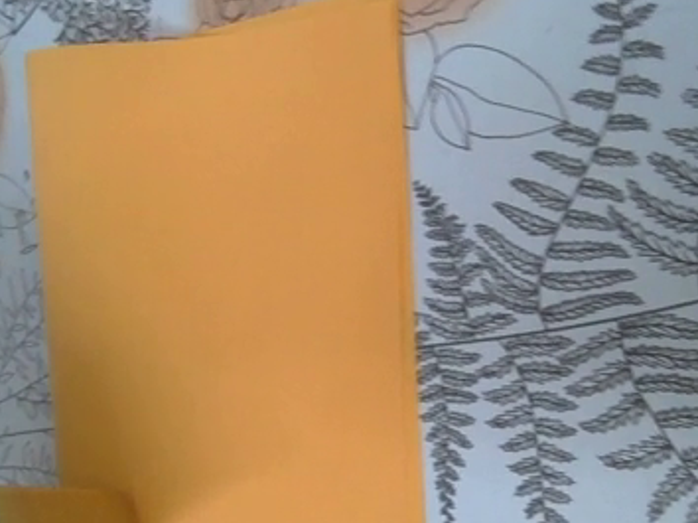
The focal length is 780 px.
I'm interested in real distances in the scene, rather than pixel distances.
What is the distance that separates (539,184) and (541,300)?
0.061 feet

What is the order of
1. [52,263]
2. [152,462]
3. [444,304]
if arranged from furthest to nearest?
[52,263] → [152,462] → [444,304]

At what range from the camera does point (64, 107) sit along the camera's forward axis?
197 mm

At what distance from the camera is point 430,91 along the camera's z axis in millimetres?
135

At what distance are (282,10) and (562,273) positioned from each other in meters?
0.075

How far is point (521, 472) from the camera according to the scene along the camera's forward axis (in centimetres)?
12.7

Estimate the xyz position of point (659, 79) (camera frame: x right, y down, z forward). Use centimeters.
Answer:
(4.5, -2.6, 11.2)

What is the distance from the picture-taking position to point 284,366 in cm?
15.7

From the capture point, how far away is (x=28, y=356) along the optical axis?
213 millimetres

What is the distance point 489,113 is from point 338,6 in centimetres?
3.8

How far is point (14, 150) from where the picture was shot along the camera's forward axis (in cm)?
21.1

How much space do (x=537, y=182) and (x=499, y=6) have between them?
29 millimetres

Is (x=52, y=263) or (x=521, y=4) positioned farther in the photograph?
(x=52, y=263)

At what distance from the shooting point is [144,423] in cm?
18.3

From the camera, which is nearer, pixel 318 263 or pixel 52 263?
pixel 318 263

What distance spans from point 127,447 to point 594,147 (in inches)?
5.11

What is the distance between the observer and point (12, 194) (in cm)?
21.2

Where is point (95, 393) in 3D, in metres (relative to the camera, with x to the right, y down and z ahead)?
(-0.062, 0.033, 0.194)

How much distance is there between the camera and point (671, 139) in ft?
0.363

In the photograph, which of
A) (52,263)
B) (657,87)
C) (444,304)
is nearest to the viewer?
(657,87)

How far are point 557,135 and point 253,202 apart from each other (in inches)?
2.57

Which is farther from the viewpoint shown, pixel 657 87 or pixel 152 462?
pixel 152 462

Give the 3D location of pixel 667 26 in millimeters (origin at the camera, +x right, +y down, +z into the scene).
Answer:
(46, -34, 111)
